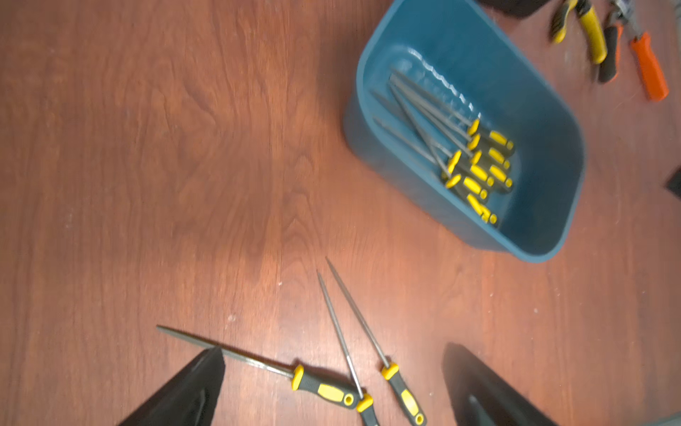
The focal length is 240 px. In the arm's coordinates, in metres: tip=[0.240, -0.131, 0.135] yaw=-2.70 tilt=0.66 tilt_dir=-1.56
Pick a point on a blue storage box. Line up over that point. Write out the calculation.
Blue storage box: pixel (438, 39)
Spot straight below the gripper: (293, 294)
Gap right in the picture ≈ 0.140 m
Gap up in the picture ≈ 0.240 m
Picture right, in the arm's axes = (cos(yaw), sin(yaw)) = (cos(-2.70), sin(-2.70)) = (-0.904, -0.427)
Picture up, in the arm's axes = (-sin(yaw), cos(yaw)) = (0.427, -0.904)
Move = gap right * picture right + gap up * picture up = 0.140 * (-0.904, -0.427) + 0.240 * (0.427, -0.904) = (-0.024, -0.277) m
Goal = tip + move = (0.240, -0.131) + (-0.024, -0.277) = (0.216, -0.408) m
Length of the move = sqrt((-0.024)^2 + (-0.277)^2) = 0.278 m
Lined up before the move (within 0.02 m)? 0.278 >= 0.02, so no
